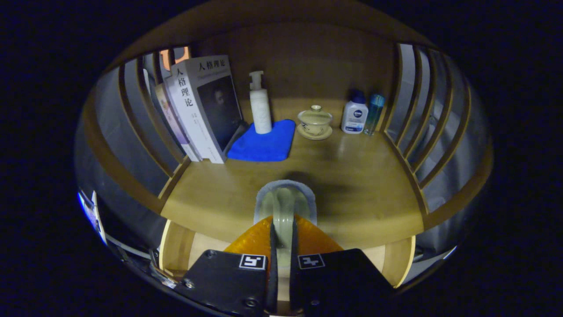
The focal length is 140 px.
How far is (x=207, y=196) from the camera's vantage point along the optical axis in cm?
23.0

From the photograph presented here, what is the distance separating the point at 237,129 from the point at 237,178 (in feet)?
0.544

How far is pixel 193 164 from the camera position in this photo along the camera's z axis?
296 mm

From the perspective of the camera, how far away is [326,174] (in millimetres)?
256

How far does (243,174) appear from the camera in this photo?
10.57 inches

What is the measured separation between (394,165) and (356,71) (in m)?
0.270

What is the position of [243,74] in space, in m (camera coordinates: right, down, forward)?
(-0.103, -0.244, 0.275)

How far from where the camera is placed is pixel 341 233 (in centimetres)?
16.7

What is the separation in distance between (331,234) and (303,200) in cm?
8.4

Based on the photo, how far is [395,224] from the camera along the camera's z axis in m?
0.156

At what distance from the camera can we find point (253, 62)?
249mm

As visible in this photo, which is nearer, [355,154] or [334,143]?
[355,154]

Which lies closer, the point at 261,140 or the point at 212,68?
the point at 212,68

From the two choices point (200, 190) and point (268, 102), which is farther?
point (268, 102)

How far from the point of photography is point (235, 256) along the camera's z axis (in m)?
0.061

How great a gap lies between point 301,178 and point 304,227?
143 mm

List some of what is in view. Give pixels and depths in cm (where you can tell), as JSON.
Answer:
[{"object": "dark portrait cover", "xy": [206, 110], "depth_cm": 21.4}, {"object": "folded blue cloth", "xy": [264, 143], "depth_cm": 30.6}, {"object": "pale wooden countertop", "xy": [352, 185], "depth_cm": 23.2}, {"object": "white pump-dispenser bottle", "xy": [260, 108], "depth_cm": 30.6}, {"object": "open light-wood drawer", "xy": [176, 249]}, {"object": "dark blue cap", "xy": [357, 97], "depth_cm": 27.1}]

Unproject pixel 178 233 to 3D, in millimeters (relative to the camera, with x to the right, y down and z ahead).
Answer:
(-231, 181, 196)
